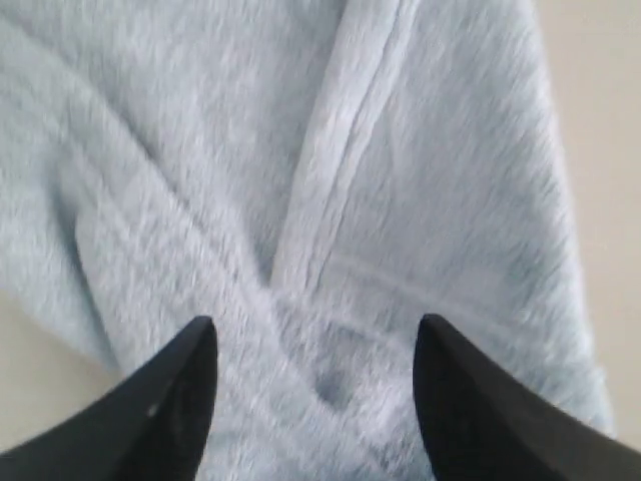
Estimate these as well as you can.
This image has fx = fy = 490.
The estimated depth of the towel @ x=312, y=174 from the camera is 19.4 cm.
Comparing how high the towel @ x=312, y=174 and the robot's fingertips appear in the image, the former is higher.
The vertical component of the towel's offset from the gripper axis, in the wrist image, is 2.1 cm up.
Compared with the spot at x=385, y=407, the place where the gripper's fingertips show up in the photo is higher.
